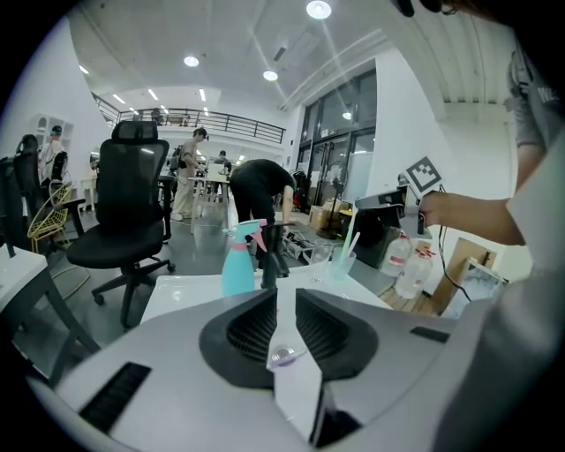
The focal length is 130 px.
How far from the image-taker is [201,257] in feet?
3.90

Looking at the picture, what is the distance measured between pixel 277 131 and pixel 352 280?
6632 millimetres

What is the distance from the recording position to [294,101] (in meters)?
4.37

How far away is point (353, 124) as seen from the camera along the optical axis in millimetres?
2692

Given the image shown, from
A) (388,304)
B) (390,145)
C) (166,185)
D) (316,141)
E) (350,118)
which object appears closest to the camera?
(166,185)

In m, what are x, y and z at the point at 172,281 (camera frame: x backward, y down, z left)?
(-0.274, 0.148, 0.292)

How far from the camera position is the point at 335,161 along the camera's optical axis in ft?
11.10

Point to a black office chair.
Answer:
[129,212]

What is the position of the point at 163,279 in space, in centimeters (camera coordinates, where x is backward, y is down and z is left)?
(-27.0, 14.6, 32.1)

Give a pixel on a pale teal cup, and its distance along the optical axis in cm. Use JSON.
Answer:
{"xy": [343, 262], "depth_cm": 41.8}

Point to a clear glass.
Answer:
[319, 262]

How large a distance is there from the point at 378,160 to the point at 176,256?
10.948 feet

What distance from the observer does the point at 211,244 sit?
1472mm

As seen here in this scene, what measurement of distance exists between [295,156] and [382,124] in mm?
3561

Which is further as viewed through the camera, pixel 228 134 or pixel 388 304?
pixel 228 134

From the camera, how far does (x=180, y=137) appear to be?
3.73 m

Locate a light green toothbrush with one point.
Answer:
[348, 237]

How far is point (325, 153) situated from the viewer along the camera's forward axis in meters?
3.63

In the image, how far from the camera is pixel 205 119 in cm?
403.6

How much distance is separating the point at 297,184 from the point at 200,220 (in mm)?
3266

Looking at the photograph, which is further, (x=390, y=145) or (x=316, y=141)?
(x=316, y=141)
